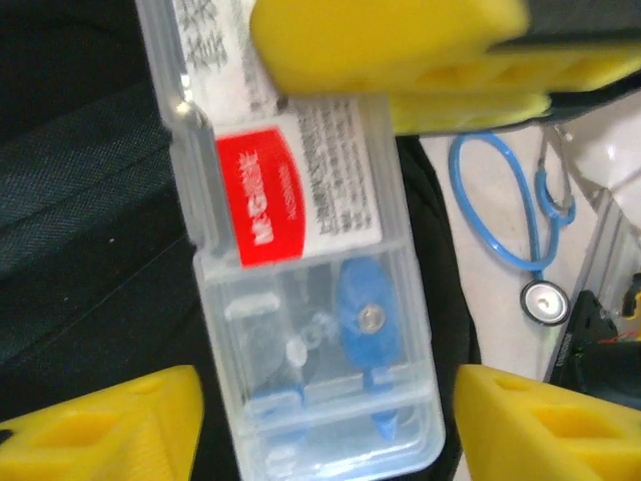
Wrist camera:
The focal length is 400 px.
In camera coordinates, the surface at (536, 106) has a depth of 8.5 cm.
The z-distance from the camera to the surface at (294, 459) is 8.3 cm.
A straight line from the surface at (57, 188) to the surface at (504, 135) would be 43.8 cm long.
